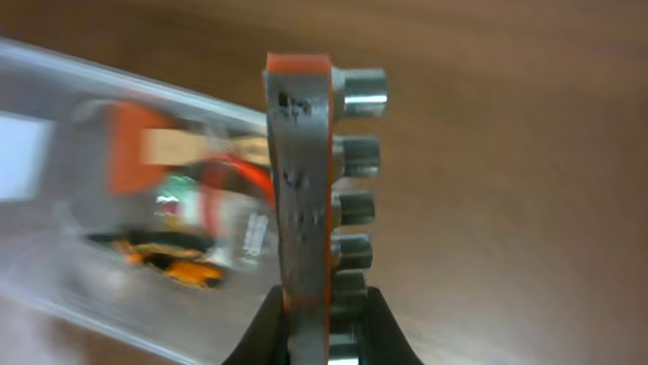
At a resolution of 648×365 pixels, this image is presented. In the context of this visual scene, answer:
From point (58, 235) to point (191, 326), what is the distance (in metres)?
0.181

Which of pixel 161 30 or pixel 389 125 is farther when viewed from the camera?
pixel 161 30

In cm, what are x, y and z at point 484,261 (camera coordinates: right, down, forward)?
(15.0, 7.3, 30.0)

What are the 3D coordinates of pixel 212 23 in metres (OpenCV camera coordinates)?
(-0.111, -0.160, 0.332)

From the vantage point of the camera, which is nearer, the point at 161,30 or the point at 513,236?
the point at 513,236

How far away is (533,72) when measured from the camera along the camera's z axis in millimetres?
293

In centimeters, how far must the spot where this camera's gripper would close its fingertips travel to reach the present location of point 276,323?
2.4

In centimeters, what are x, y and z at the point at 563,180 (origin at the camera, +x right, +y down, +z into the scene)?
(21.7, 0.0, 29.1)

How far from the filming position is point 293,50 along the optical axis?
12.66 inches

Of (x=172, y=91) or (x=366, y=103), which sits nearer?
(x=366, y=103)

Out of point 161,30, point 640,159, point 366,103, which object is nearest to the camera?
point 366,103

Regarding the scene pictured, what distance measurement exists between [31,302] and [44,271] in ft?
0.127

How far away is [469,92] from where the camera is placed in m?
0.301

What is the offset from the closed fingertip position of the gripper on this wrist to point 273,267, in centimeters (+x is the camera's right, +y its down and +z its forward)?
(-4.7, 5.0, 23.1)

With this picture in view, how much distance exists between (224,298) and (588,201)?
0.354 metres

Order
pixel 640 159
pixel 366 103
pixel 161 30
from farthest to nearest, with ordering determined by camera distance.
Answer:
1. pixel 161 30
2. pixel 640 159
3. pixel 366 103

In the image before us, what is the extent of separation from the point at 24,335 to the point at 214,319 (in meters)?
0.225

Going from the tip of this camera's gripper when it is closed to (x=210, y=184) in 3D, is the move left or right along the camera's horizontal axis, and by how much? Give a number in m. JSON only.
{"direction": "left", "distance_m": 0.109}

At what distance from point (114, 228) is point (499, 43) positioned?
42.4cm

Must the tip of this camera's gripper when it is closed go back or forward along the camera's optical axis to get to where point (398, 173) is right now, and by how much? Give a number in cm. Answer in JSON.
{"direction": "forward", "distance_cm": 21.5}

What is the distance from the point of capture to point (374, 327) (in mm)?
70

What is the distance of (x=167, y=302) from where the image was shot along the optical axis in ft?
1.120

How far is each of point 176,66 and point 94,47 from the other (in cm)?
9.9

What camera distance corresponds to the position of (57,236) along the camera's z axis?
358mm

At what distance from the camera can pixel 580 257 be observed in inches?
11.39

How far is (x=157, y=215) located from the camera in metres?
0.339

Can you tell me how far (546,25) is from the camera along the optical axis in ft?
0.957
